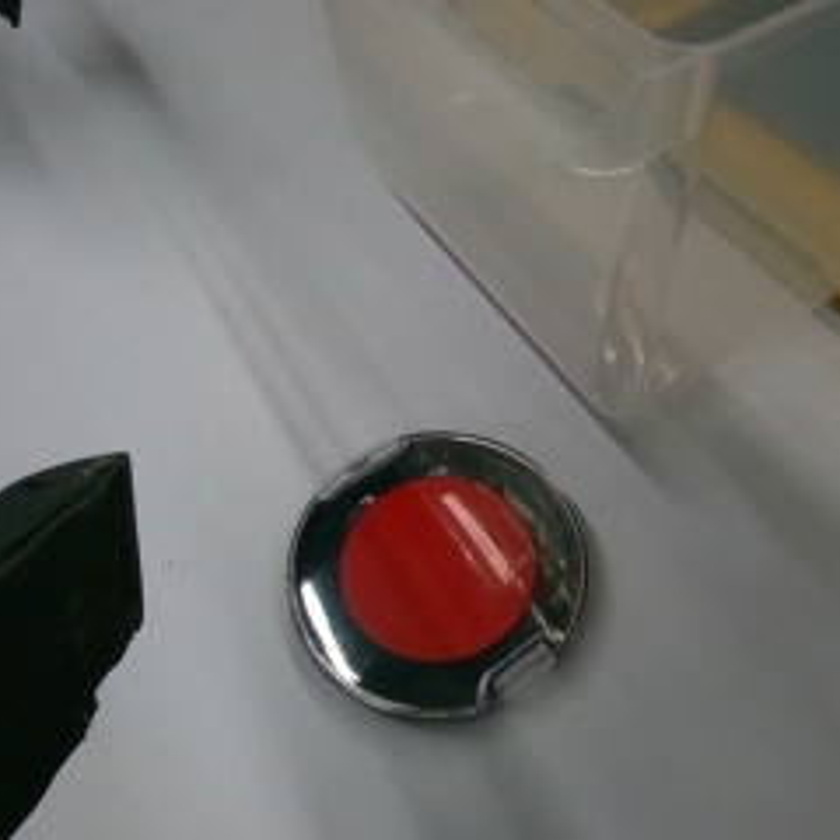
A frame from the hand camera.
**Question:** Along the viewing direction, how far away is the red disc, in inches? No need to be exact.
**Answer:** 6

**Question:** Quick check: the red disc wider than 2.2 inches? Return a boolean.
**Answer:** False

